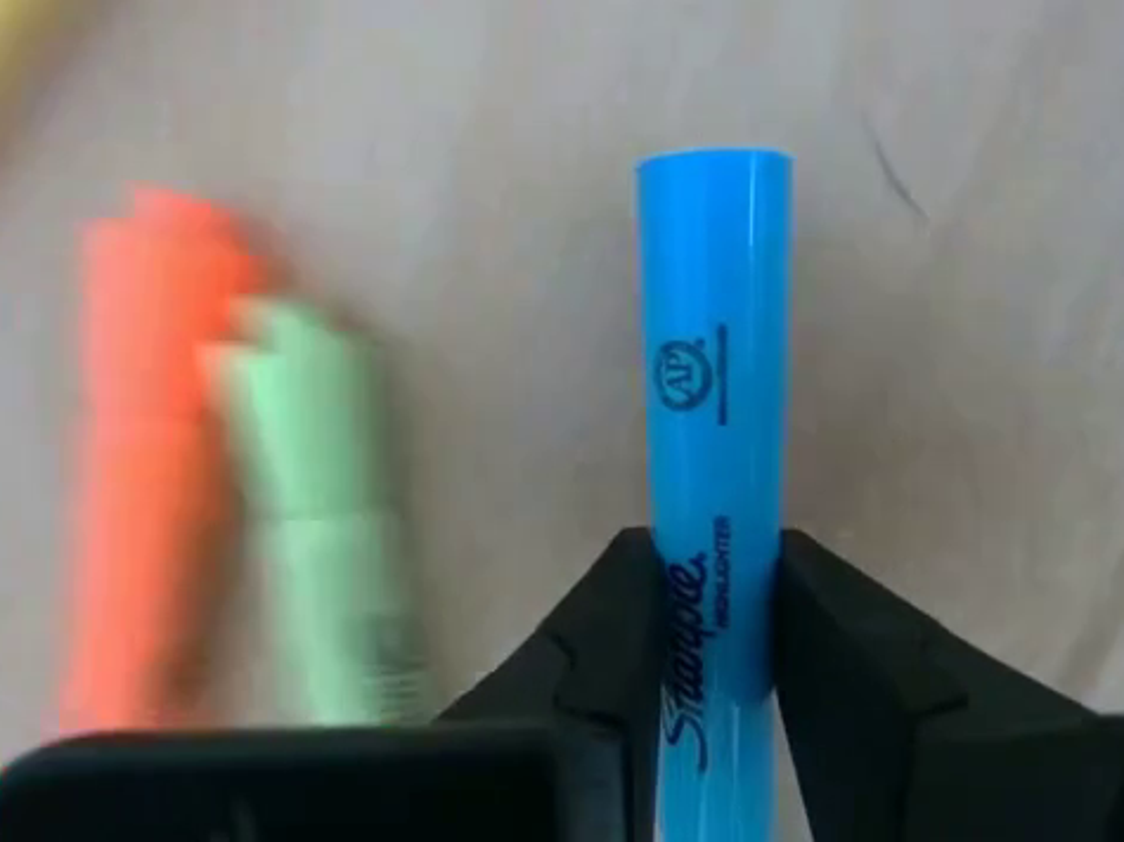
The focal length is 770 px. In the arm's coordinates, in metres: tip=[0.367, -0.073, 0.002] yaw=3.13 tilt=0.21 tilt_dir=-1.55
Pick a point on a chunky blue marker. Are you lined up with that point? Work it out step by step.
Chunky blue marker: at (715, 372)
Where the gripper would land: (704, 557)
Error right in the image ≈ 0.000 m
Error up in the image ≈ 0.027 m
Image right, in the arm's axes = (cos(yaw), sin(yaw)) = (cos(3.13), sin(3.13)) = (-1.000, 0.012)
Image up, in the arm's axes = (-sin(yaw), cos(yaw)) = (-0.012, -1.000)
Move = error right * image right + error up * image up = 0.000 * (-1.000, 0.012) + 0.027 * (-0.012, -1.000) = (0.000, -0.027) m
Goal = tip + move = (0.367, -0.073) + (0.000, -0.027) = (0.367, -0.100) m
Length of the move = sqrt(0.000^2 + (-0.027)^2) = 0.027 m
Lined up (within 0.02 m)? 0.027 >= 0.02, so no
